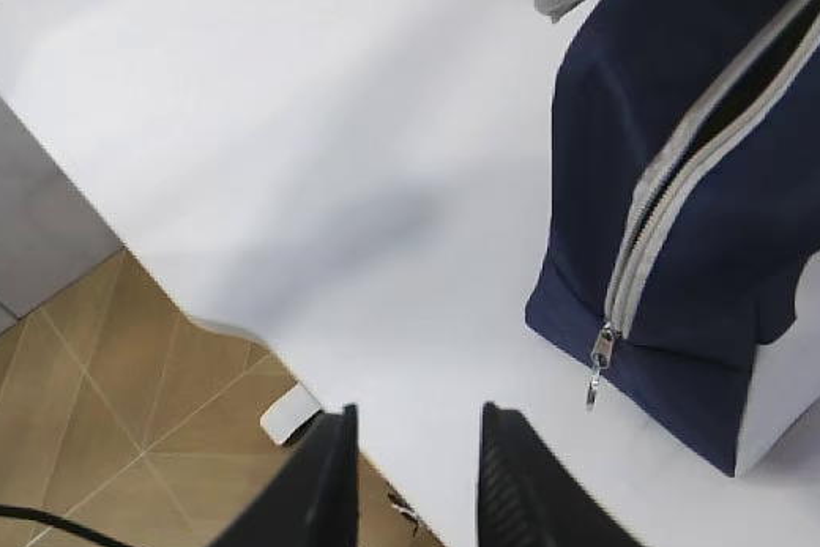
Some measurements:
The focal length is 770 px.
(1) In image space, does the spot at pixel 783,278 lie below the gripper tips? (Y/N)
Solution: N
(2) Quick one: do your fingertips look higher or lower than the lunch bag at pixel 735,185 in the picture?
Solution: lower
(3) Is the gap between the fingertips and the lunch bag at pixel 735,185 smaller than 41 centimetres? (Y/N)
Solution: Y
